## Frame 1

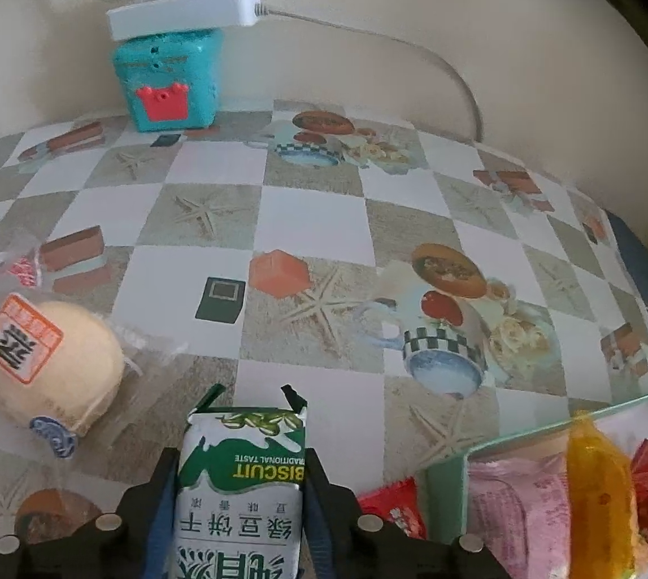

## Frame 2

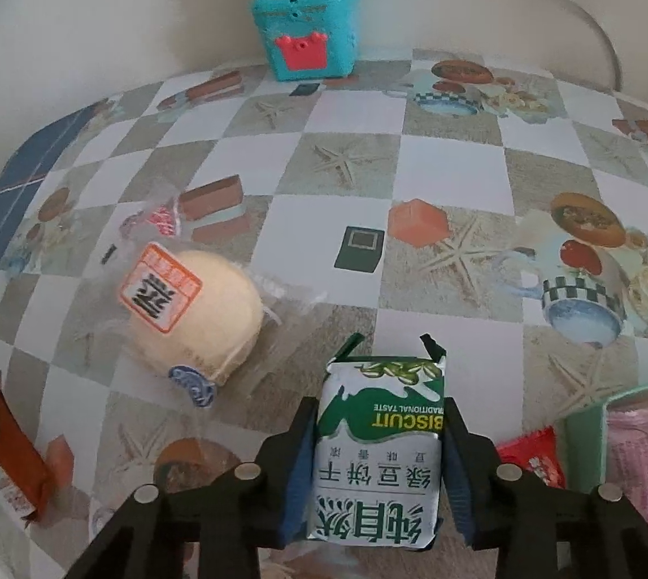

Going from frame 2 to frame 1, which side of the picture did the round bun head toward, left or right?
Left
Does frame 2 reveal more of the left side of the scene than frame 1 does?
Yes
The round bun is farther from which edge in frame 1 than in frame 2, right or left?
Right
